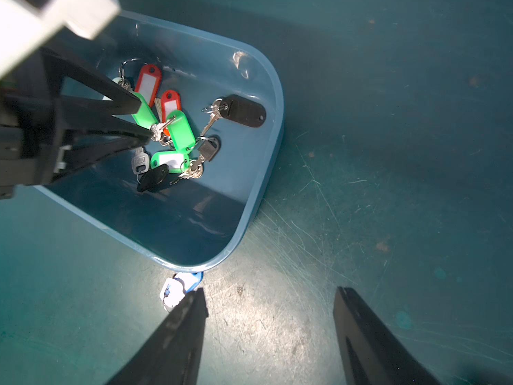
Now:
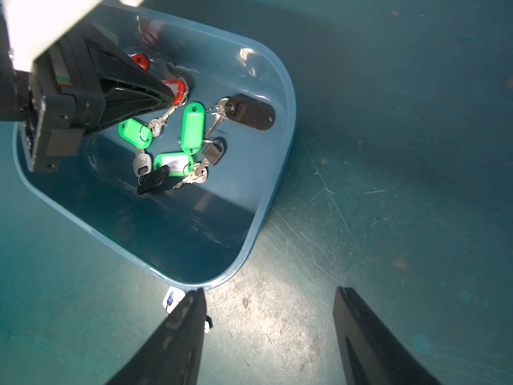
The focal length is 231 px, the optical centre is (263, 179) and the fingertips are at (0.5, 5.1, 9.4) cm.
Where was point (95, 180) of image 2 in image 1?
[94, 178]
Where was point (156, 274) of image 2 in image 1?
[155, 258]
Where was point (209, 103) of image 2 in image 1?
[204, 104]
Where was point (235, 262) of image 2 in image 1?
[227, 246]
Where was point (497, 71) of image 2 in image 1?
[461, 72]
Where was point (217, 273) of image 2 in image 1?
[211, 256]
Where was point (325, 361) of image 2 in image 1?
[316, 343]
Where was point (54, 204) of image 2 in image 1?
[57, 198]
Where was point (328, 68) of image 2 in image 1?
[313, 70]
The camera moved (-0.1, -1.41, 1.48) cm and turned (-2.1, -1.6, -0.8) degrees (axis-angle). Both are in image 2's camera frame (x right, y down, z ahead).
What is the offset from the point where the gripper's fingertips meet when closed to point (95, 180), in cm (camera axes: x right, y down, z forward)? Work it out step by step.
Match in image 1: (94, 178)
Lens distortion: small
Without the rotation = (94, 178) rotated by (2.1, 1.6, 0.8) degrees = (104, 167)
Disparity in y = 167 - 180 = -13 px
Pixels from centre = 167 - 179 = -12 px
Depth = (focal length · move down - pixels from centre · move ahead) / disparity = (231 · (-1.41) - (-12) · 1.48) / (-13) = (-325.71 - (-17.76)) / (-13) = -307.95 / (-13) = 23.7 cm
Right of the camera = (x - centre x) · depth / focal length = (95 - 263) · 23.7 / 231 = -17.2 cm
Down from the camera = (y - centre y) · depth / focal length = (180 - 179) · 23.7 / 231 = 0.1 cm
Offset = (right, down, depth) - fingertips = (-17.2, 0.1, 23.7) - (0.5, 5.1, 9.4) = (-17.7, -5.0, 14.3) cm
Is that point where the fingertips would close? no
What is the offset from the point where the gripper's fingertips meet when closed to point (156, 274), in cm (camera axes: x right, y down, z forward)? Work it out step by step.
Match in image 1: (155, 258)
Lens distortion: small
Without the rotation = (155, 258) rotated by (2.1, 1.6, 0.8) degrees = (163, 246)
Disparity in y = 246 - 274 = -28 px
Pixels from centre = 246 - 179 = 67 px
Depth = (focal length · move down - pixels from centre · move ahead) / disparity = (231 · (-1.41) - 67 · 1.48) / (-28) = (-325.71 - 99.16) / (-28) = -424.87 / (-28) = 15.2 cm
Right of the camera ≈ -7.0 cm
Down from the camera ≈ 5.8 cm
Offset = (right, down, depth) - fingertips = (-7.0, 5.8, 15.2) - (0.5, 5.1, 9.4) = (-7.5, 0.7, 5.8) cm
Is that point where the fingertips would close? no
